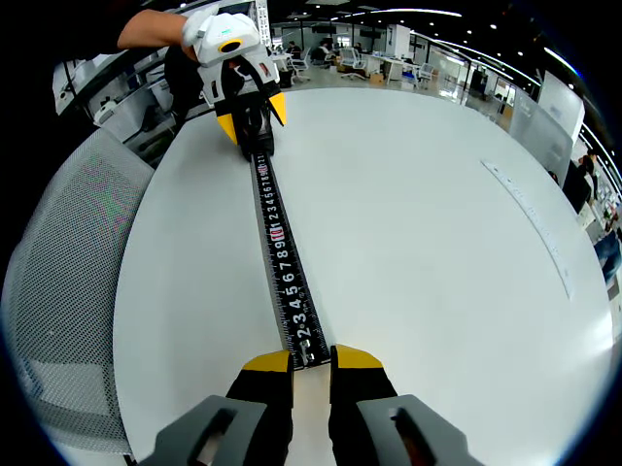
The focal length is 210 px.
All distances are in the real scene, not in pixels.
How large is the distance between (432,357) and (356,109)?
1.388 ft

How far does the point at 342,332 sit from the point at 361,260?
0.058 metres

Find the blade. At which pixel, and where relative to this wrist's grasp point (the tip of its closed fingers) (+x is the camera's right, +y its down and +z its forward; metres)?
(280, 254), offset (-0.029, -0.056, 0.033)

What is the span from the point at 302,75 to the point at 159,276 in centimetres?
454.5

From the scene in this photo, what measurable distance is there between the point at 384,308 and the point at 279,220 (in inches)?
4.45

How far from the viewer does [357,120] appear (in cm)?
30.1

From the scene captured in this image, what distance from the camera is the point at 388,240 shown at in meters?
0.167

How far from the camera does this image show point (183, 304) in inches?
5.68

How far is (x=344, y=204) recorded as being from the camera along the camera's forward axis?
0.191 metres

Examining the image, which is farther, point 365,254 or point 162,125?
point 162,125

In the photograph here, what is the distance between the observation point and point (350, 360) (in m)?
0.088

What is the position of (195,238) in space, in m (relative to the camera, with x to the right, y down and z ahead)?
(-0.115, -0.009, 0.180)

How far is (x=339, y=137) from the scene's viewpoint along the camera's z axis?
0.264m

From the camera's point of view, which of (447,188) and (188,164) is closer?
(447,188)

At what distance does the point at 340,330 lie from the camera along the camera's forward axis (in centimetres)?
13.1

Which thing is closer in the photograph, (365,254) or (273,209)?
(365,254)

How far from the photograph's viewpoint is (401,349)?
0.120 metres

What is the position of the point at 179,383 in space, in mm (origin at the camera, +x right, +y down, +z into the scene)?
(-103, 105, 108)
